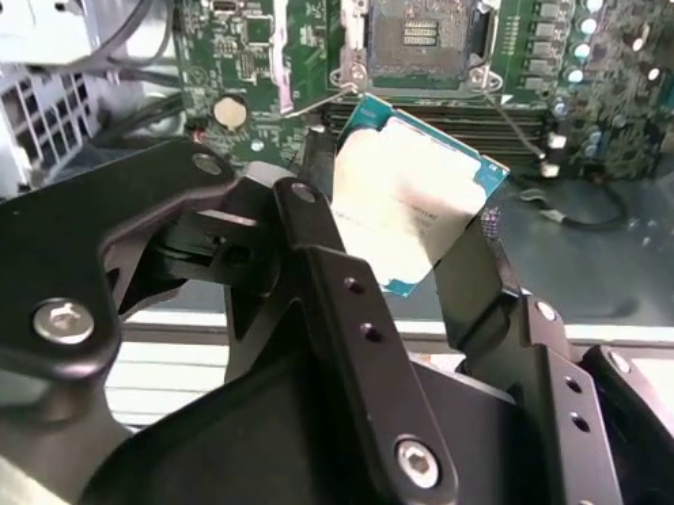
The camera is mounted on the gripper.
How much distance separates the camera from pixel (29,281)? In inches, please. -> Approximately 2.6 inches
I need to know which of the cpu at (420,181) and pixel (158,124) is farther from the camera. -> Pixel (158,124)
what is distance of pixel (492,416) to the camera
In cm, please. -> Approximately 8.7 centimetres
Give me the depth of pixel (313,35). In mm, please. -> Approximately 305 millimetres
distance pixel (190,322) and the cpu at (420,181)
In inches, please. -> Approximately 5.4 inches
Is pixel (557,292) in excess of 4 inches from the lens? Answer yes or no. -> Yes
